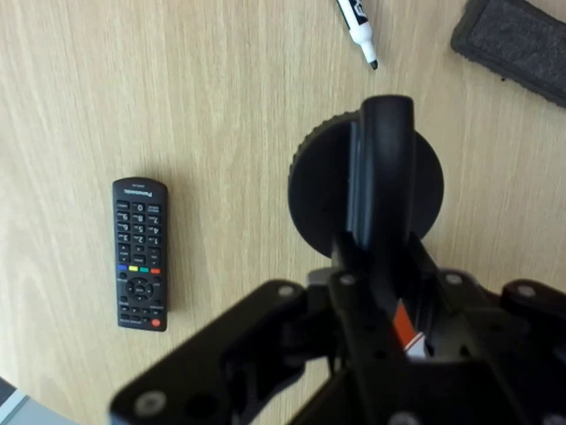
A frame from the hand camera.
the spot at <168, 69> depth value ... 39.1 cm.
the spot at <493, 327>-the spot at <108, 244> closer to camera ... The spot at <493, 327>.
depth at the spot at <458, 128> ... 38.1 cm.
3D distance between the spot at <458, 128> and the spot at <253, 139> ... 18.6 cm.
direct distance the spot at <265, 262>–the spot at <168, 69> ... 20.5 cm.
line length the spot at <493, 327> to the spot at <127, 118> ... 38.4 cm.
the spot at <127, 118> depth (from camera) ... 40.9 cm.
